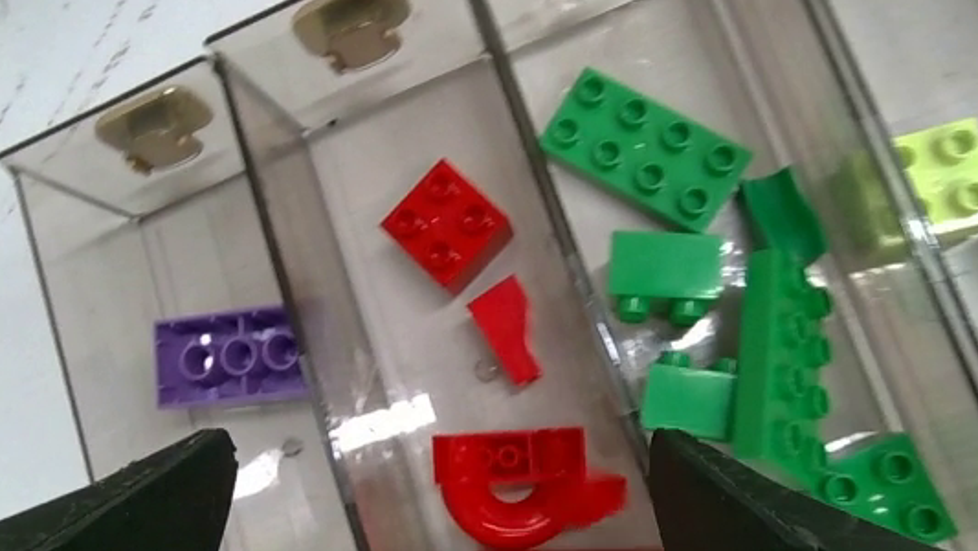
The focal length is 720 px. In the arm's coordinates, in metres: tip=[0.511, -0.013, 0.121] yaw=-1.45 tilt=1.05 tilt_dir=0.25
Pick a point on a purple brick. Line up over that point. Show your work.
Purple brick: at (232, 357)
Spot straight below the gripper: (503, 454)
Error right in the image: about -0.095 m
Error up in the image: about 0.034 m
Image right, in the arm's axes = (cos(yaw), sin(yaw)) = (cos(-1.45), sin(-1.45)) = (0.121, -0.993)
Image up, in the arm's axes = (-sin(yaw), cos(yaw)) = (0.993, 0.121)
Move = error right * image right + error up * image up = -0.095 * (0.121, -0.993) + 0.034 * (0.993, 0.121) = (0.022, 0.098) m
Goal = tip + move = (0.511, -0.013) + (0.022, 0.098) = (0.533, 0.085) m
Length of the move = sqrt(0.022^2 + 0.098^2) = 0.100 m
Lined up to begin with (within 0.02 m)? 0.100 >= 0.02, so no
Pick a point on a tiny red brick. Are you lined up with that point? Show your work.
Tiny red brick: at (448, 226)
Spot straight below the gripper: (503, 454)
Error right in the image: about -0.016 m
Error up in the image: about 0.073 m
Image right, in the arm's axes = (cos(yaw), sin(yaw)) = (cos(-1.45), sin(-1.45)) = (0.121, -0.993)
Image up, in the arm's axes = (-sin(yaw), cos(yaw)) = (0.993, 0.121)
Move = error right * image right + error up * image up = -0.016 * (0.121, -0.993) + 0.073 * (0.993, 0.121) = (0.071, 0.025) m
Goal = tip + move = (0.511, -0.013) + (0.071, 0.025) = (0.582, 0.012) m
Length of the move = sqrt(0.071^2 + 0.025^2) = 0.075 m
Lined up (within 0.02 m)? 0.075 >= 0.02, so no
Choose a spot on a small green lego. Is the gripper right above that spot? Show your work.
Small green lego: at (624, 140)
Spot straight below the gripper: (503, 454)
Error right in the image: about 0.042 m
Error up in the image: about 0.102 m
Image right, in the arm's axes = (cos(yaw), sin(yaw)) = (cos(-1.45), sin(-1.45)) = (0.121, -0.993)
Image up, in the arm's axes = (-sin(yaw), cos(yaw)) = (0.993, 0.121)
Move = error right * image right + error up * image up = 0.042 * (0.121, -0.993) + 0.102 * (0.993, 0.121) = (0.106, -0.029) m
Goal = tip + move = (0.511, -0.013) + (0.106, -0.029) = (0.617, -0.042) m
Length of the move = sqrt(0.106^2 + (-0.029)^2) = 0.110 m
Lined up (within 0.02 m)? 0.110 >= 0.02, so no
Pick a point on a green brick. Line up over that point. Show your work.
Green brick: at (782, 401)
Spot straight below the gripper: (503, 454)
Error right in the image: about 0.080 m
Error up in the image: about 0.012 m
Image right, in the arm's axes = (cos(yaw), sin(yaw)) = (cos(-1.45), sin(-1.45)) = (0.121, -0.993)
Image up, in the arm's axes = (-sin(yaw), cos(yaw)) = (0.993, 0.121)
Move = error right * image right + error up * image up = 0.080 * (0.121, -0.993) + 0.012 * (0.993, 0.121) = (0.022, -0.078) m
Goal = tip + move = (0.511, -0.013) + (0.022, -0.078) = (0.533, -0.091) m
Length of the move = sqrt(0.022^2 + (-0.078)^2) = 0.081 m
Lined up to begin with (within 0.02 m)? 0.081 >= 0.02, so no
